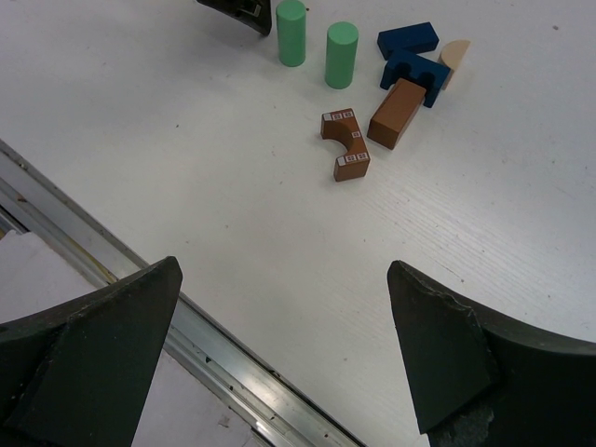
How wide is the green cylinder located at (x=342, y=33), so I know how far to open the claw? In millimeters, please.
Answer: 28 mm.
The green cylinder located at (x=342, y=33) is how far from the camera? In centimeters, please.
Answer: 33.7 cm.
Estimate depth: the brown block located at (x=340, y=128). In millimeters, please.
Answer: 345 mm.
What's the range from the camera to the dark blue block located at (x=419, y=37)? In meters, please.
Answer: 0.392 m.
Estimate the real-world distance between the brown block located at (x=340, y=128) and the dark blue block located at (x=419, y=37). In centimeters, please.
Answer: 15.3 cm.
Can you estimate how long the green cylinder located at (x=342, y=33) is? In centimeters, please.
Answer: 6.4 cm.
